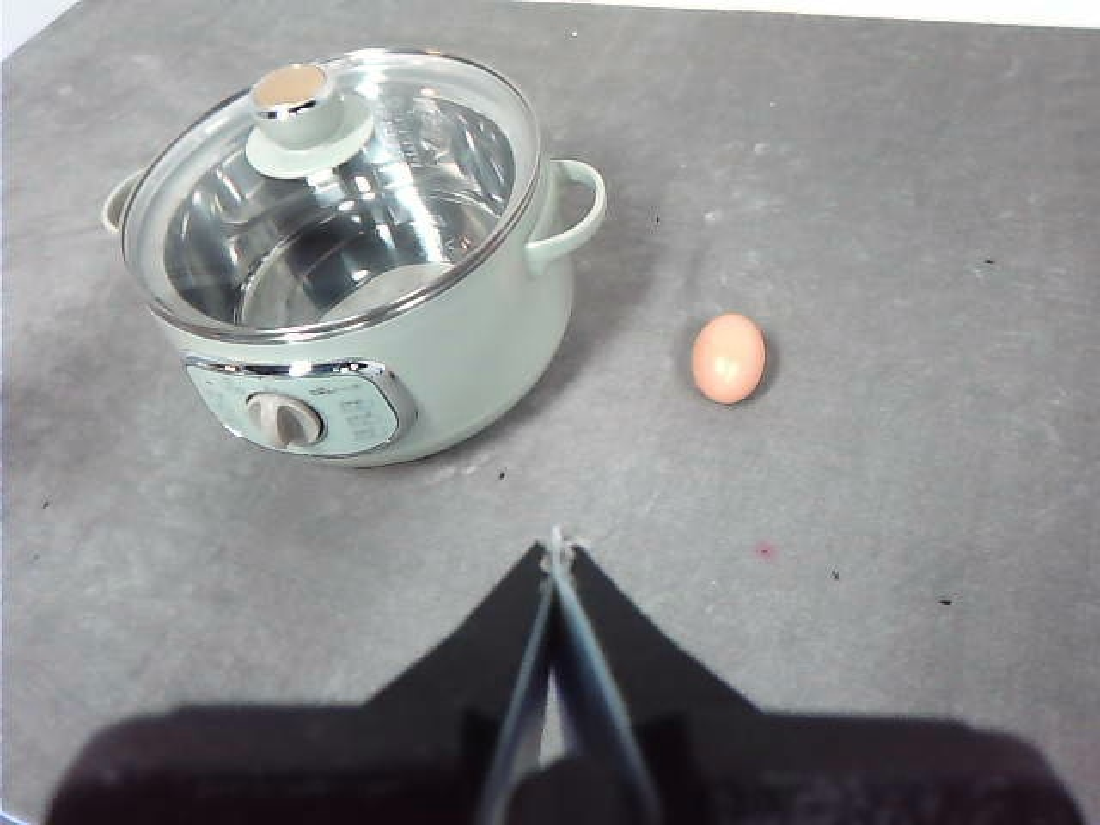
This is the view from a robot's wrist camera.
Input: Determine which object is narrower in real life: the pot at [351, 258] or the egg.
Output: the egg
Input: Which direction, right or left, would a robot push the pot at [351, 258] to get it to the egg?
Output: right
